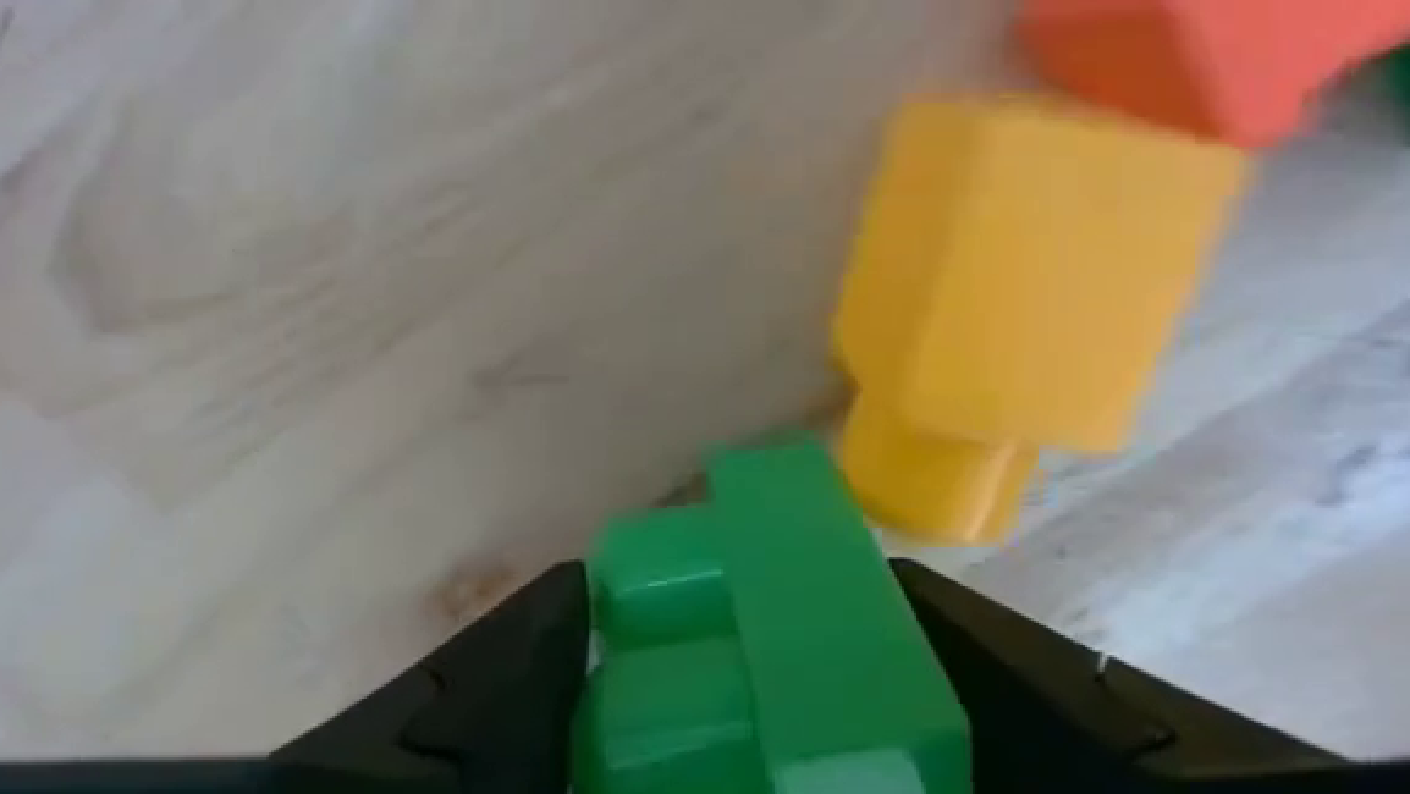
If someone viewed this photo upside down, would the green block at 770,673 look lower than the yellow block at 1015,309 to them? No.
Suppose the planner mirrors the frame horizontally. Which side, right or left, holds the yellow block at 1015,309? Left.
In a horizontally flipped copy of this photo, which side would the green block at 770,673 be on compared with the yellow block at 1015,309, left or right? Right.
